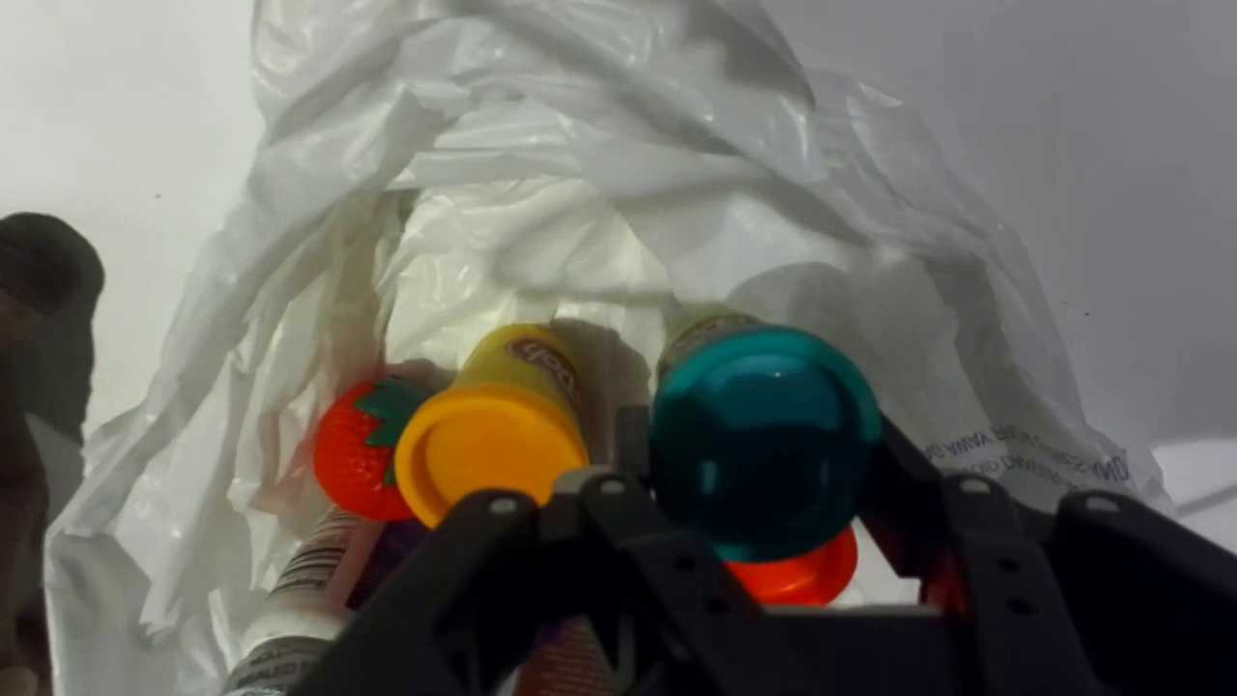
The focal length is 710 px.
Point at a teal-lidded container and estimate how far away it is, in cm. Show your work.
Pixel: (766, 414)
Endpoints: (651, 414), (865, 473)
Span in the image = √((865 - 651)² + (473 - 414)²) = 222 px
Real span ≈ 4.7 cm
Distance = focal length × real span / span in the image = 710 × 4.7 / 222 = 15.0 cm
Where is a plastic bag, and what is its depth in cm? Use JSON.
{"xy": [582, 162], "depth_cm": 17.5}
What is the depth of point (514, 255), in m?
0.213
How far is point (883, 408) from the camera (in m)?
0.191
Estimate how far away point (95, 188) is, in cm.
21.4
